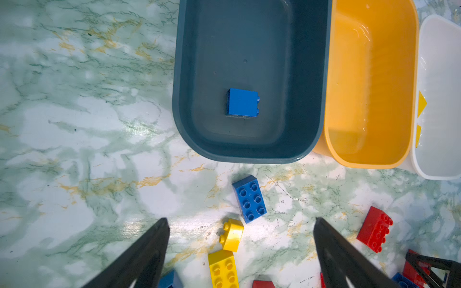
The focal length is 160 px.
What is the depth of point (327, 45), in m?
0.191
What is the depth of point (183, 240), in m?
0.208
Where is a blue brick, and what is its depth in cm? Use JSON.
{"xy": [172, 279], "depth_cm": 18.8}
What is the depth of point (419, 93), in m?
0.295
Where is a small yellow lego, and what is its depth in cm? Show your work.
Pixel: (221, 261)
Edges: (210, 272), (235, 267)
Span in the image = sqrt((235 - 210)^2 + (272 - 267)^2) = 25 px
Actual span ≈ 3.2 cm
Depth = focal length * actual span / span in the image = 160 * 3.2 / 25 = 20.5 cm
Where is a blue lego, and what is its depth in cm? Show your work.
Pixel: (247, 189)
Edges: (239, 202), (261, 195)
Span in the image = sqrt((261 - 239)^2 + (202 - 195)^2) = 23 px
Actual span ≈ 3.1 cm
Depth = focal length * actual span / span in the image = 160 * 3.1 / 23 = 21.6 cm
